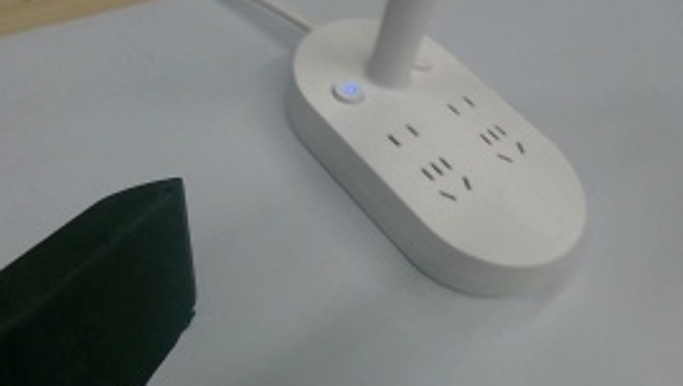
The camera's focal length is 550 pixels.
Compare the depth of the surface at (427, 232) and the surface at (666, 36). Which is farther?

The surface at (666, 36) lies farther out.

Give me the depth of the surface at (394, 237). I need it in m. A rough figure will do.

0.26 m from the camera.

Which one's nearer, the surface at (394, 379) or the surface at (316, 120)?

I'd say the surface at (394, 379).

what depth is the surface at (313, 90) at
I need it in m. A rough figure will do.

0.28 m.

Where along the depth axis is the surface at (366, 133), counting from the camera? I need it in m. A rough figure will do.

0.27 m, roughly.

